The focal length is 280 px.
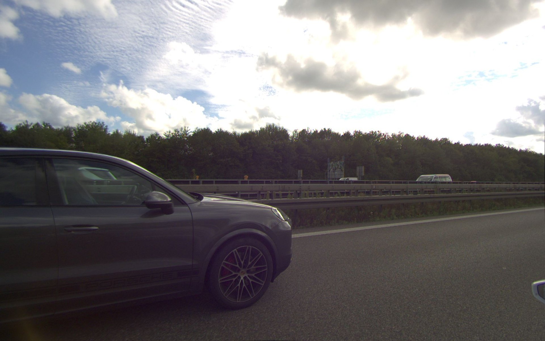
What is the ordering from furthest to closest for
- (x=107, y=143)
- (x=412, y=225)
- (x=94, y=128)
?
1. (x=94, y=128)
2. (x=107, y=143)
3. (x=412, y=225)

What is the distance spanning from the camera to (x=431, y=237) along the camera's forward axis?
6.78 m

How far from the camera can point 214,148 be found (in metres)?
70.8

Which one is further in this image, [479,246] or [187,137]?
[187,137]

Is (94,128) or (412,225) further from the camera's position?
(94,128)

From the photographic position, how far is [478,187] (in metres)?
14.9

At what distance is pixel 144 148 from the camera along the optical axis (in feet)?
222

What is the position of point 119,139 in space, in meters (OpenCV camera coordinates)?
(-36.74, -7.37, 66.04)

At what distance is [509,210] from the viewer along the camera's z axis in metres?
12.1

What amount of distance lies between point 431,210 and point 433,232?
4.46 m

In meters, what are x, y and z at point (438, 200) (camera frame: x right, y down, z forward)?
(7.72, 1.26, 13.18)

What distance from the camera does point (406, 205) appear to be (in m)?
11.3

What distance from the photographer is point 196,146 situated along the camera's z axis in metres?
68.5

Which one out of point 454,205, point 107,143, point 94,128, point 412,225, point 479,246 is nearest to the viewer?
point 479,246

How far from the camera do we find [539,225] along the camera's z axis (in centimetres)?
862

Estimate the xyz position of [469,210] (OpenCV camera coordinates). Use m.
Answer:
(8.27, 1.56, 11.84)

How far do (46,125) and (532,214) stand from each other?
286 ft

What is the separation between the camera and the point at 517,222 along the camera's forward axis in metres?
9.20

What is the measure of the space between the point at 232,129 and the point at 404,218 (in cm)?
7220

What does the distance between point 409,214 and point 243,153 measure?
6761 cm

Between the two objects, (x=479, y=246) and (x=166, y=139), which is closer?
(x=479, y=246)

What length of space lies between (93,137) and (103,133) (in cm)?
242

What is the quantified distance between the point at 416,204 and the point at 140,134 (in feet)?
258
